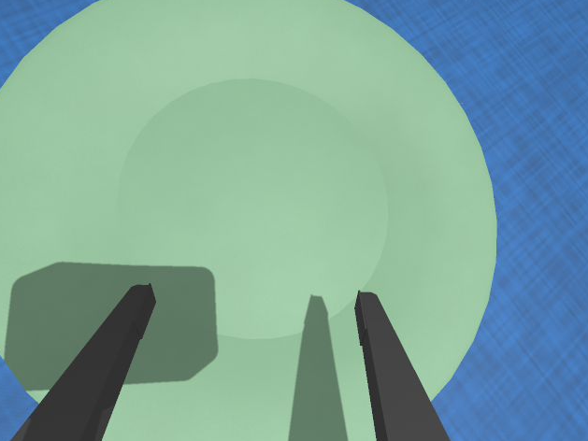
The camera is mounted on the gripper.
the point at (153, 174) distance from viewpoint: 16.1 cm
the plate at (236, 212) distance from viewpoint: 16.4 cm
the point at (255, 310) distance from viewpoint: 15.5 cm
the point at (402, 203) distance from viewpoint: 17.9 cm
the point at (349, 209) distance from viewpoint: 17.5 cm
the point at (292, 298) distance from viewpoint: 16.0 cm
